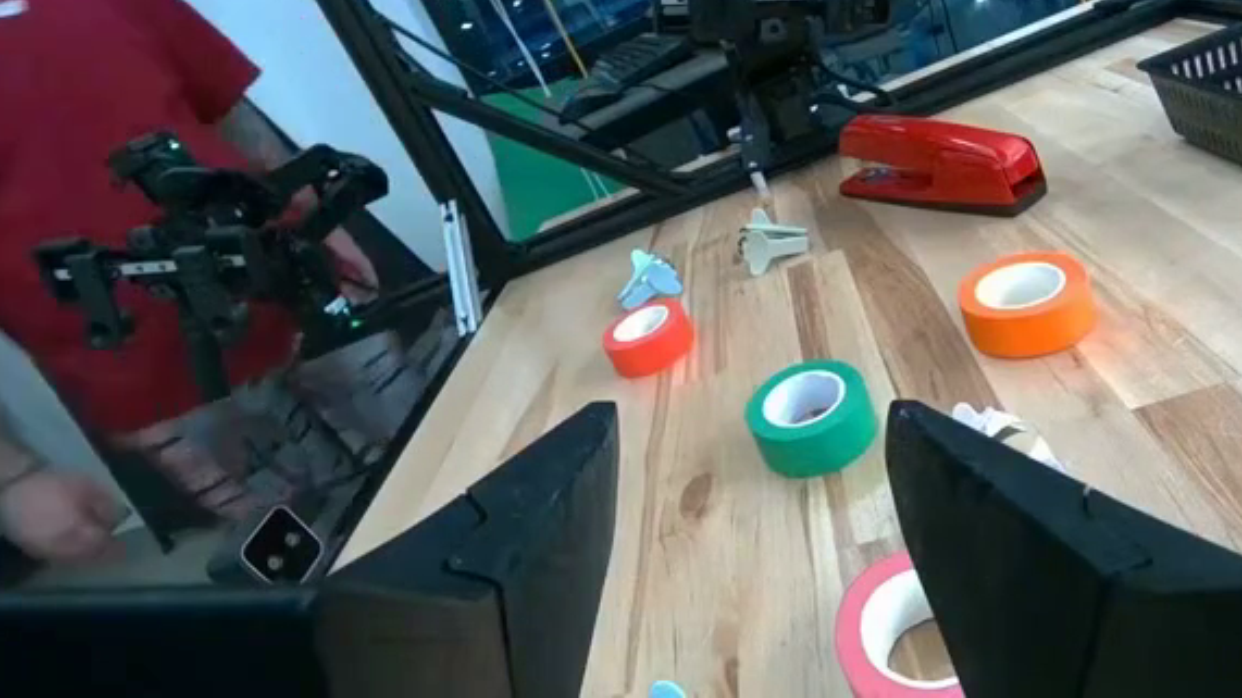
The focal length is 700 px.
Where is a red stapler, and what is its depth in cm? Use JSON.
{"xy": [947, 166], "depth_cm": 49.7}
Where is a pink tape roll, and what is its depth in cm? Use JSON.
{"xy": [884, 609], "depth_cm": 23.9}
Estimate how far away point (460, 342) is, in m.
0.70
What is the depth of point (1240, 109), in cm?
37.9
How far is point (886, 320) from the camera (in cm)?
42.6
